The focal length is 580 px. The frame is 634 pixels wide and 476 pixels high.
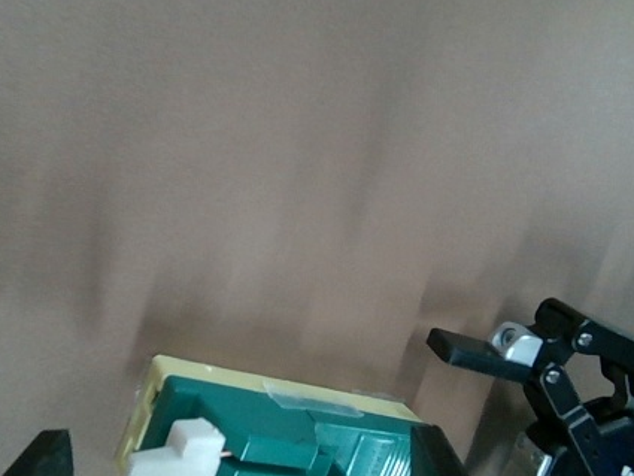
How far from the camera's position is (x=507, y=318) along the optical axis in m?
0.283

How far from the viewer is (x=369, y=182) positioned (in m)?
0.226

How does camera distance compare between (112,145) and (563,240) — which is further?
(563,240)

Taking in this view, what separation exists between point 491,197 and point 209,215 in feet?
0.422

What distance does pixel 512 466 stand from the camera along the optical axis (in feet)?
0.885

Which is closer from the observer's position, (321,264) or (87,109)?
(87,109)

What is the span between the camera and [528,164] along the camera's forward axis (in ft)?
0.866

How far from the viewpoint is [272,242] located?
8.38 inches

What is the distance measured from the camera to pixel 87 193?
0.582 feet

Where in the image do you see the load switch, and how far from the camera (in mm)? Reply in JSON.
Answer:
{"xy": [306, 455], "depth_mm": 186}

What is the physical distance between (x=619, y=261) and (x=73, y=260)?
0.271 meters

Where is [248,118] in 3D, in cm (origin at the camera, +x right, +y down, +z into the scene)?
(-2.4, -4.1, 19.7)

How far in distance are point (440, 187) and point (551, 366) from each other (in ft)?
0.291

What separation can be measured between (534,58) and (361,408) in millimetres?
164

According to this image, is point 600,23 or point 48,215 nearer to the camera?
point 48,215

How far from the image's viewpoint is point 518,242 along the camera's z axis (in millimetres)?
273

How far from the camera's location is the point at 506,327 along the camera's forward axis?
25.5 centimetres

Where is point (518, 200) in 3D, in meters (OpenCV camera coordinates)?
(0.091, -0.017, 0.267)
